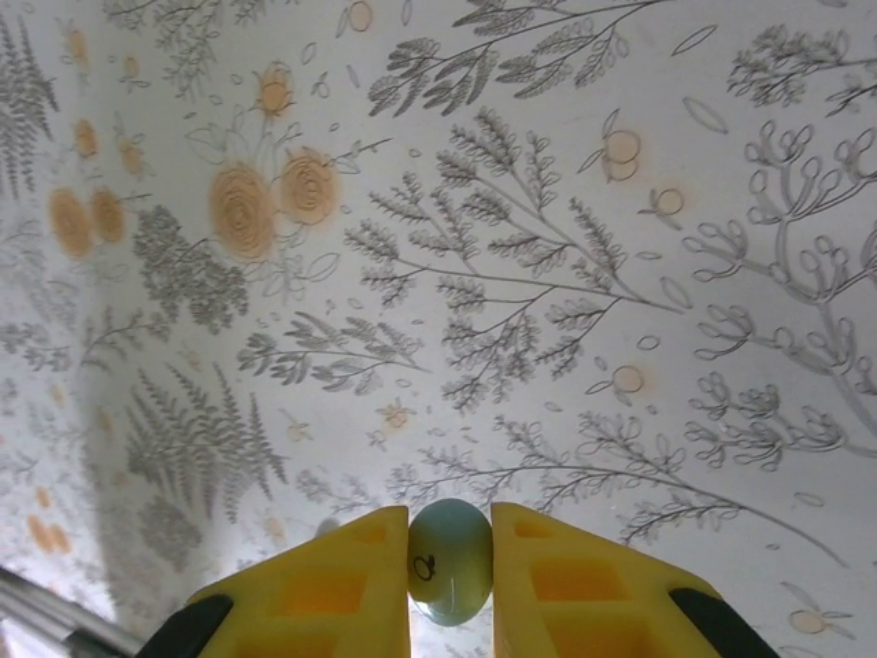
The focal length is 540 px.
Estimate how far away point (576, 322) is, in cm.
17.1
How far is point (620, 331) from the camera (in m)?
0.165
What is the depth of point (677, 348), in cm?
15.7
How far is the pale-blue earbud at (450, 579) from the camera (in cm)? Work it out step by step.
Physical size ≈ 2.0 cm
Opposite edges: (450, 499), (450, 625)
Size in pixels = 625 - 499 = 126 px
Depth = focal length * physical size / size in pixels = 540 * 2.0 / 126 = 8.6 cm
